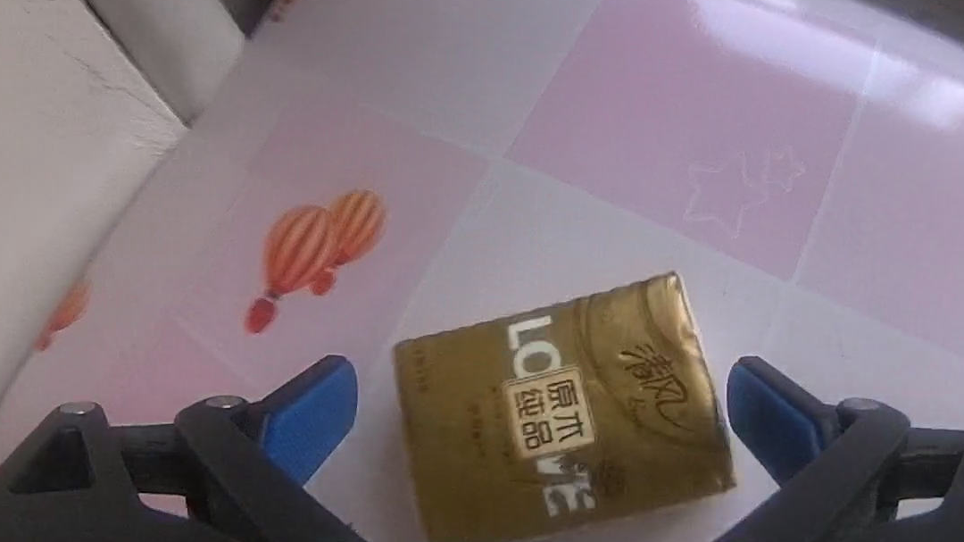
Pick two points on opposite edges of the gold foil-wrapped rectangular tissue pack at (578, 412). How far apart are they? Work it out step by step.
Physical span ≈ 6.4 cm
Endpoints: (409, 456), (710, 379)
Span in pixels = √((710 - 409)² + (456 - 379)²) = 311 px
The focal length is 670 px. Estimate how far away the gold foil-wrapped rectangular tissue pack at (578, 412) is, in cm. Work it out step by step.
Distance from the camera = focal length · physical span / span in pixels = 670 · 6.4 / 311 = 13.8 cm
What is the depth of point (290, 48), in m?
0.243
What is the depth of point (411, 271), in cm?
19.8
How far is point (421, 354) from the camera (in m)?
0.139
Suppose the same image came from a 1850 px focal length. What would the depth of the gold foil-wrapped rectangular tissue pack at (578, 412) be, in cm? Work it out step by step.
Distance from the camera = focal length · physical span / span in pixels = 1850 · 6.4 / 311 = 38.1 cm
